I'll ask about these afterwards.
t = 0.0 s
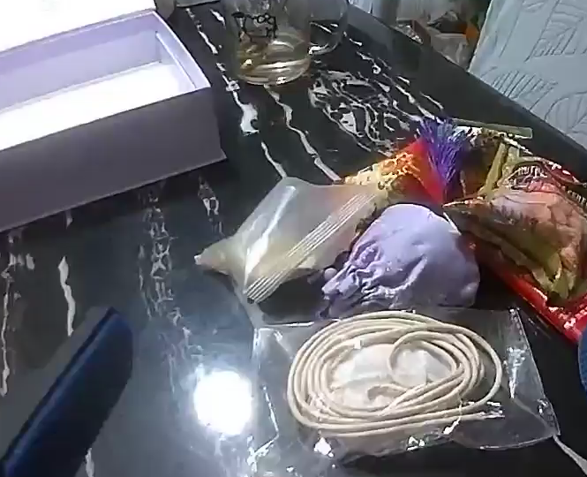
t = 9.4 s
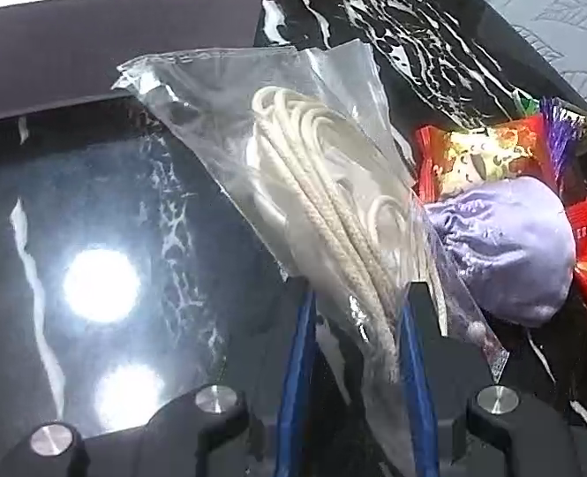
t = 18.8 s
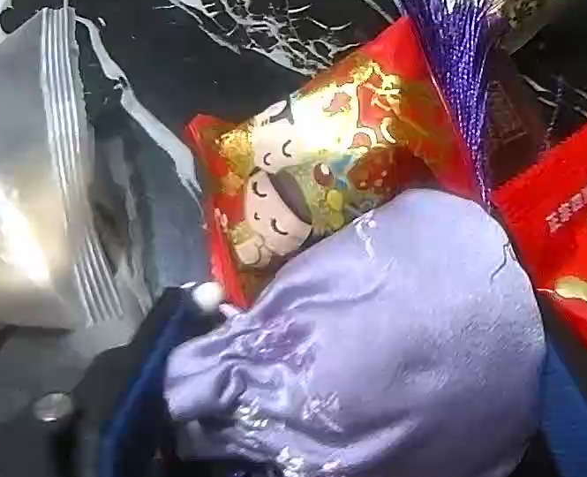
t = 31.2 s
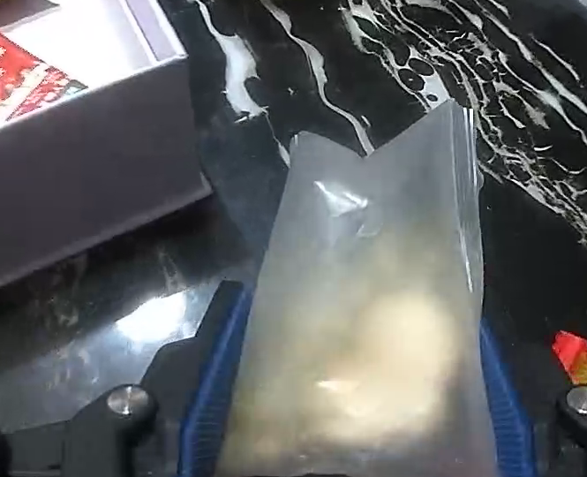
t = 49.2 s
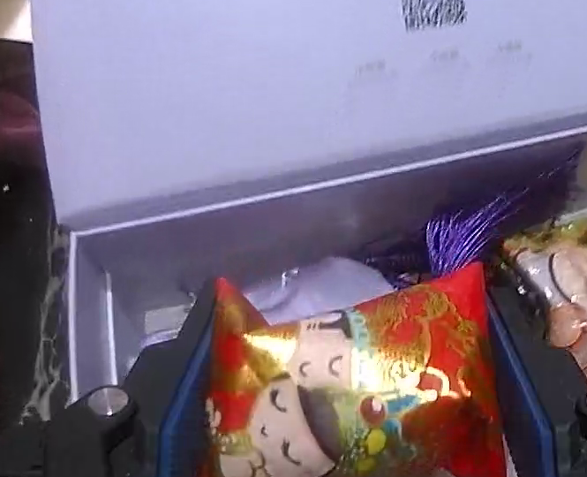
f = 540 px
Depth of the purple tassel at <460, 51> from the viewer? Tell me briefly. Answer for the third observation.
It's 123 mm away.
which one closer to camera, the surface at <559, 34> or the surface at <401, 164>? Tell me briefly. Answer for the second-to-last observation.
Going with the surface at <401, 164>.
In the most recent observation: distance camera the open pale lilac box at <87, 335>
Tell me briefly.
It's 133 mm away.
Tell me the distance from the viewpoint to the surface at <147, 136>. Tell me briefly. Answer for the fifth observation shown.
That's 135 mm.
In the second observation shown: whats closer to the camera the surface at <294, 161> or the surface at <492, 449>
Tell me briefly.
It looks like the surface at <492, 449> is nearer.
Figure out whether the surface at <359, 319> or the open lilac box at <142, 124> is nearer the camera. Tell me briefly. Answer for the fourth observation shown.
The surface at <359, 319>, by the look of it.
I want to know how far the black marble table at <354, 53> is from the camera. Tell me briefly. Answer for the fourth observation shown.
I'd say 223 mm.
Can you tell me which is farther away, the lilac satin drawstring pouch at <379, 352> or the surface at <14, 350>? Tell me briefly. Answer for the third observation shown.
That's the surface at <14, 350>.
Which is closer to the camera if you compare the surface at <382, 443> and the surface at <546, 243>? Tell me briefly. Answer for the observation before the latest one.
The surface at <382, 443> is nearer.
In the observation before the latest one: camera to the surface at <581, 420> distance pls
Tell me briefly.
Around 72 mm.
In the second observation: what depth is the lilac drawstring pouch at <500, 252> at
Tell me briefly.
196 mm.
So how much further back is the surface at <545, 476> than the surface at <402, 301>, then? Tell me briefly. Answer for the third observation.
That's about 20 mm.
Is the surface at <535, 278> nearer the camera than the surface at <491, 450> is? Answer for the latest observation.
no
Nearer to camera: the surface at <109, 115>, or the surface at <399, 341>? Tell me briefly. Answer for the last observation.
Going with the surface at <399, 341>.
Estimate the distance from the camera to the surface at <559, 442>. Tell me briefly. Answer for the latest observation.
It's about 70 mm away.
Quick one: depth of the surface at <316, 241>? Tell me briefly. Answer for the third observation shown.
The surface at <316, 241> sits about 109 mm away.
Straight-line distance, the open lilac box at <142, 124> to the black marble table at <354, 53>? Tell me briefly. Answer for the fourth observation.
The distance is about 117 mm.
